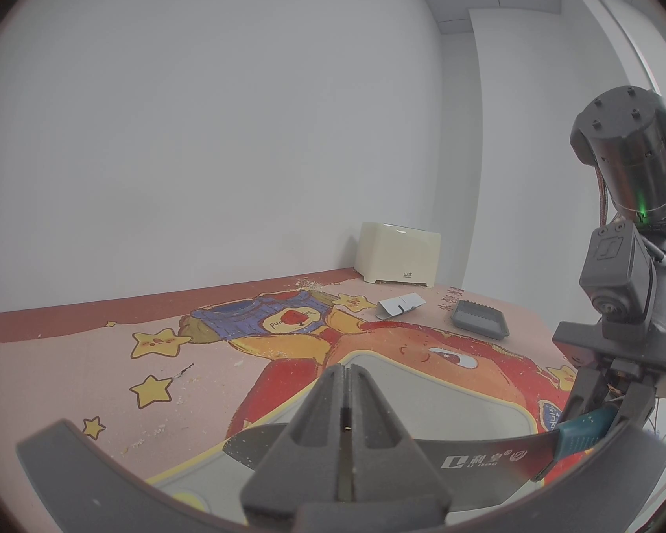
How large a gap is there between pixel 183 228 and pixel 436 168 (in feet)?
4.82

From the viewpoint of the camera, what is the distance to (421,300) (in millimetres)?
380

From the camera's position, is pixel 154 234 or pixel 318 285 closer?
pixel 154 234

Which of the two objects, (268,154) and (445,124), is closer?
(268,154)

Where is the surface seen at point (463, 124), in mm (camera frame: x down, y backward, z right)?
(-1005, -1086, 905)

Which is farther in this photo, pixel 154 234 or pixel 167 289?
pixel 167 289

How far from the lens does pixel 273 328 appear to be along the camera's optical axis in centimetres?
25.2

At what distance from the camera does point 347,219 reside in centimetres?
62.2

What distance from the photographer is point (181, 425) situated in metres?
0.10

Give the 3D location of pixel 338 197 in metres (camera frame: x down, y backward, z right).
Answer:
(-0.197, -0.568, 0.016)

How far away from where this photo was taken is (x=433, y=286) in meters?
0.58

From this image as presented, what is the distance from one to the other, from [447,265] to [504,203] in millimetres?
557

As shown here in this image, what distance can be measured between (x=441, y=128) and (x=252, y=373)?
173.8cm

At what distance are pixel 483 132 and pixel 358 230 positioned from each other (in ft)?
3.85

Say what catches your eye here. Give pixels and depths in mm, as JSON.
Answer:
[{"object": "cream toaster", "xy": [398, 254], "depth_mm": 535}, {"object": "folded white card", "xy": [401, 303], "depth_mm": 339}, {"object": "dark shallow tray", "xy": [479, 319], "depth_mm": 343}]

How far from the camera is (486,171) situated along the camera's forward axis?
1.00 m

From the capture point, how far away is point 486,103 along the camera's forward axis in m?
0.89

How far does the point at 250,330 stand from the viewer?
0.24 m
